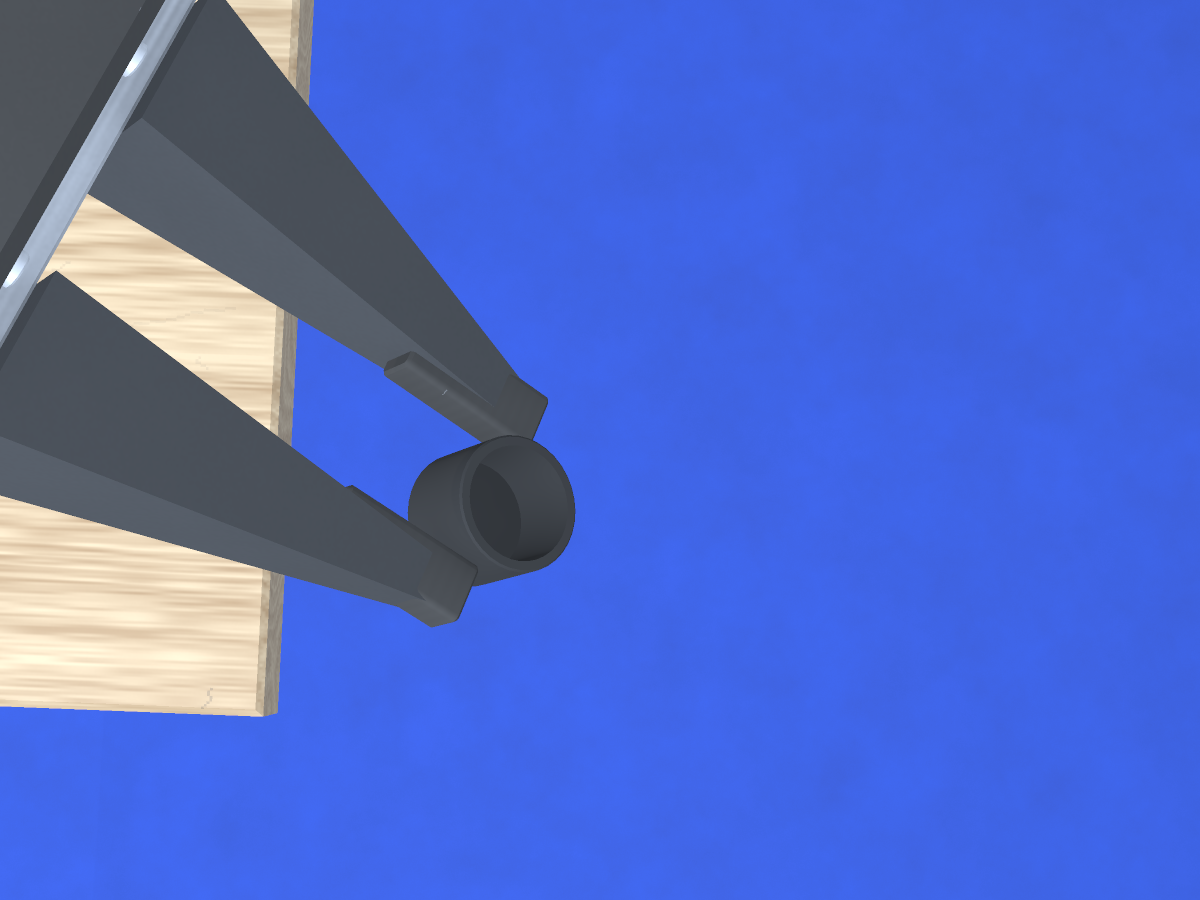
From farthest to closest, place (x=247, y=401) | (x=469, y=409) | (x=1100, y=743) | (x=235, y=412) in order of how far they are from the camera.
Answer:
(x=1100, y=743), (x=247, y=401), (x=469, y=409), (x=235, y=412)

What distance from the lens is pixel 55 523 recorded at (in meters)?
0.610

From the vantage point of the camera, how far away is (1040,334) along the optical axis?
1.554 meters

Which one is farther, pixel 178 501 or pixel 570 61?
pixel 570 61

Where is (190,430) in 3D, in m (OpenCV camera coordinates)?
(-0.053, -0.003, 0.278)

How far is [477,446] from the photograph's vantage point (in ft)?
1.014

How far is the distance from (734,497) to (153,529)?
4.160 feet

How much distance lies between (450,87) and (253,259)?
4.249ft

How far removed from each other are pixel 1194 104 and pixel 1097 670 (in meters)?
0.419

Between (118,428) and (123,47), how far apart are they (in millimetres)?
48

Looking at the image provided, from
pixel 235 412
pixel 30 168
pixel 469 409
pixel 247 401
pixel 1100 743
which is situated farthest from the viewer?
pixel 1100 743

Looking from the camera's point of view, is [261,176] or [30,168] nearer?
[30,168]

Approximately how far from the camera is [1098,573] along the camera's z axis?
1540mm

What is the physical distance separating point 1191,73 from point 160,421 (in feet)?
4.625

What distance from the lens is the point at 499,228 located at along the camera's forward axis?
1564 millimetres

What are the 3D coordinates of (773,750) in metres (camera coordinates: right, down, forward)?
(0.124, 0.214, 1.531)

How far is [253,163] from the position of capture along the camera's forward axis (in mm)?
290

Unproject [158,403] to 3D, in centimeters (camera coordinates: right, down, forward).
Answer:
(-5.7, -0.6, 27.5)

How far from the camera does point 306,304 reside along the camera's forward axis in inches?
12.10

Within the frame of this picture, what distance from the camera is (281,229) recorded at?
292mm

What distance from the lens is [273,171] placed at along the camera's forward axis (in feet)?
0.959

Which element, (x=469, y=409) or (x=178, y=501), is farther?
(x=469, y=409)

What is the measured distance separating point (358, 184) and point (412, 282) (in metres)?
0.016
